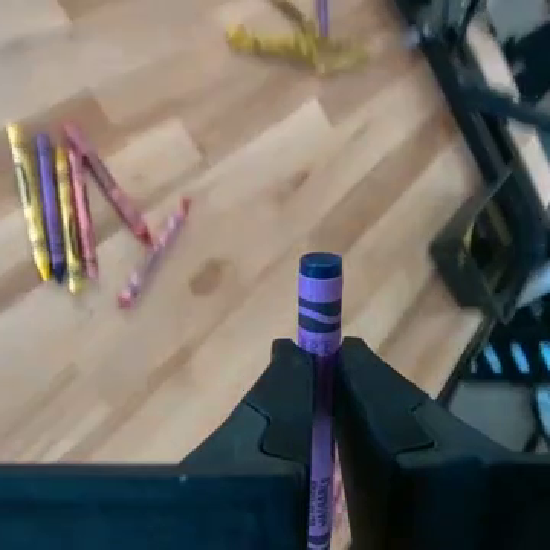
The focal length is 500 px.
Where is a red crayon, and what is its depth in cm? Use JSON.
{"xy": [104, 177], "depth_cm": 32.7}
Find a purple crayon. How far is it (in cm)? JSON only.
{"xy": [321, 265], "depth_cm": 9.3}
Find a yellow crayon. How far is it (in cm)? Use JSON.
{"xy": [71, 229], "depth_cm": 30.7}
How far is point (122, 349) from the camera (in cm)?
32.2
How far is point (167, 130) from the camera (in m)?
0.361
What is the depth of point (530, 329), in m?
0.710
